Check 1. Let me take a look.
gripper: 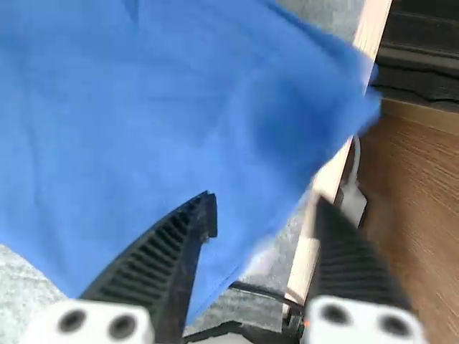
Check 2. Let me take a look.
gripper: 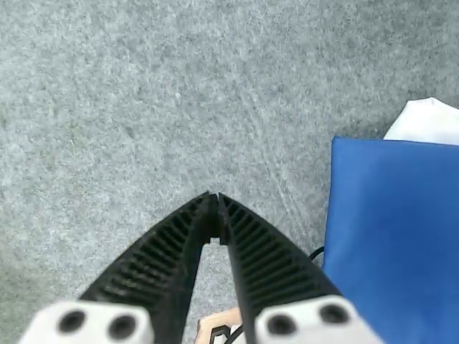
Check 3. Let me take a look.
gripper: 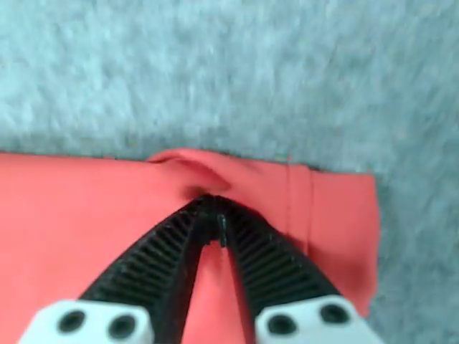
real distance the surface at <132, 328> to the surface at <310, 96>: 7.6 centimetres
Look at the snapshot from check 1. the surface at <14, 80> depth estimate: 17.2 centimetres
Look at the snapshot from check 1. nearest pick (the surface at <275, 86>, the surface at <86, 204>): The surface at <275, 86>
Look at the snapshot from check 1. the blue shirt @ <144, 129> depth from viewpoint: 17.4 centimetres
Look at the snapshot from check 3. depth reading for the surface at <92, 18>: 9.3 centimetres
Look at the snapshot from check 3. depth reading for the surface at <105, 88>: 10.2 centimetres
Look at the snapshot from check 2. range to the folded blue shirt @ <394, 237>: 24.1 centimetres
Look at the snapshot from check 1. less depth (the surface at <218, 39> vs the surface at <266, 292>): The surface at <218, 39>
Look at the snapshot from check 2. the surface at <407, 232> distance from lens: 23.9 centimetres
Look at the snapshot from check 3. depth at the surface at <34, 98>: 10.6 centimetres
